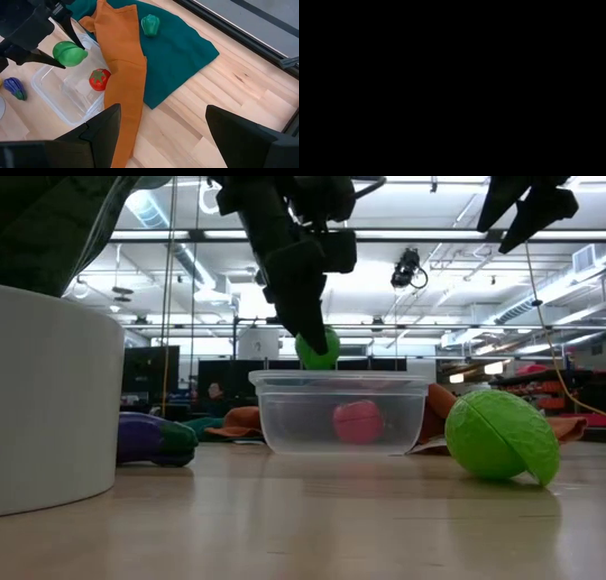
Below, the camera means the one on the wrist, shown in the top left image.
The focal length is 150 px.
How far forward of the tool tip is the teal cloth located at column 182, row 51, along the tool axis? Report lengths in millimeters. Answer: Approx. 305 millimeters.
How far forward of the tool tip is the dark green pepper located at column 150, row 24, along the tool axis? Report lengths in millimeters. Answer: Approx. 322 millimeters.
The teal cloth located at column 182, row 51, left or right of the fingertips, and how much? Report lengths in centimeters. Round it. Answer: 8 centimeters to the right.
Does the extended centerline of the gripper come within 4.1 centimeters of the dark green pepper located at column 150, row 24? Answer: No.
